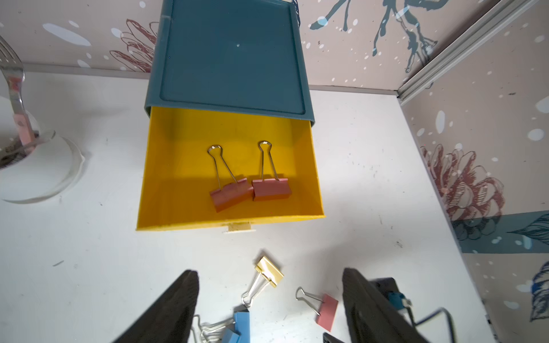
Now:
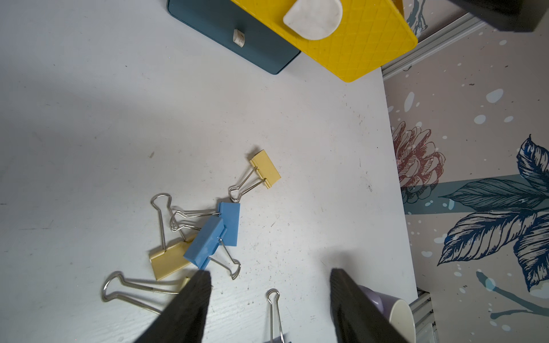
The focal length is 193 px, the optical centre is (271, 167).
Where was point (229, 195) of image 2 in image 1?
[242, 302]
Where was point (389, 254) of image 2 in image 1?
[442, 317]
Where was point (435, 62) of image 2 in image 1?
[460, 74]
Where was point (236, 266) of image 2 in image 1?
out of view
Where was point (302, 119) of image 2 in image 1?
hidden
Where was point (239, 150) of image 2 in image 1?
[247, 259]
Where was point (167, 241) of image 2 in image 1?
out of view
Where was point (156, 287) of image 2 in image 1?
out of view
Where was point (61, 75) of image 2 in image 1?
[130, 255]
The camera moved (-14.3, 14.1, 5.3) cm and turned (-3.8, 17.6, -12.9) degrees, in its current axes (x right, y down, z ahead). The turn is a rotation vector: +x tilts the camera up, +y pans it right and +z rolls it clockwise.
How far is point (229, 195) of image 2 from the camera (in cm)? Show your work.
In image 1: (242, 302)
Lens distortion: small, but non-square pixels can throw off triangulation
Estimated depth ≈ 26.9 cm
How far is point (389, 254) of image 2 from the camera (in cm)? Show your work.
In image 1: (442, 317)
Lens distortion: small, but non-square pixels can throw off triangulation
Estimated depth ≈ 49.3 cm
